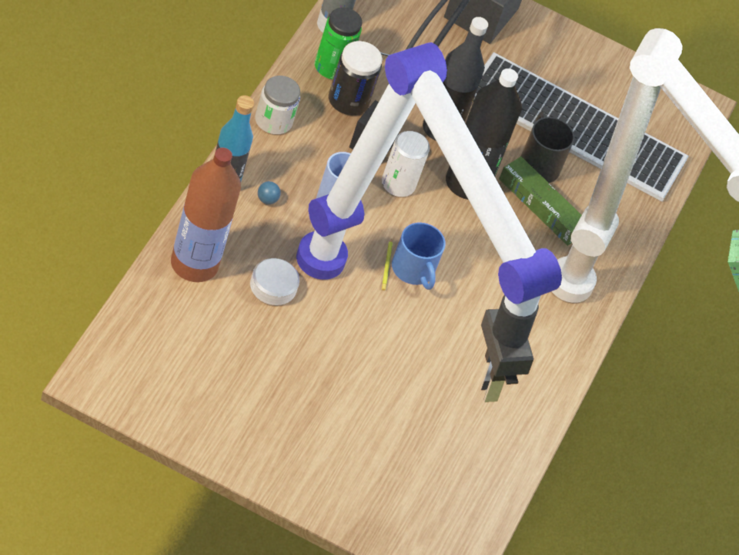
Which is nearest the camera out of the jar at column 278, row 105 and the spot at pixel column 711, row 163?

The jar at column 278, row 105

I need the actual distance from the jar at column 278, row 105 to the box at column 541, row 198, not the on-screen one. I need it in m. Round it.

Roughly 0.5 metres

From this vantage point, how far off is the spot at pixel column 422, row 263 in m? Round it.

Roughly 4.6 metres

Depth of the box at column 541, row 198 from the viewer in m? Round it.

Roughly 4.8 metres

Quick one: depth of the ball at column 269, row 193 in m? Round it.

Roughly 4.7 metres

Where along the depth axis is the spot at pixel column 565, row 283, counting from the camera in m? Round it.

Roughly 4.7 metres

